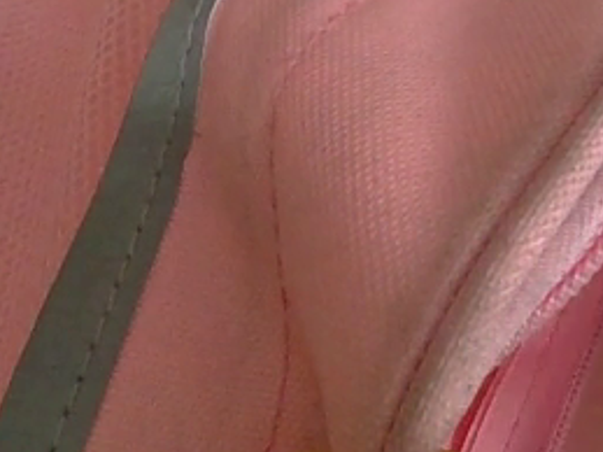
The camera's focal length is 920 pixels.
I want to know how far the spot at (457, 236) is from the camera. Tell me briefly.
Looks like 90 mm.
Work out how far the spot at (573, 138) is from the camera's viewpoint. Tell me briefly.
Maybe 92 mm.
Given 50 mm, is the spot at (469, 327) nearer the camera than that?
no
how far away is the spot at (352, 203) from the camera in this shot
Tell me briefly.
About 98 mm.
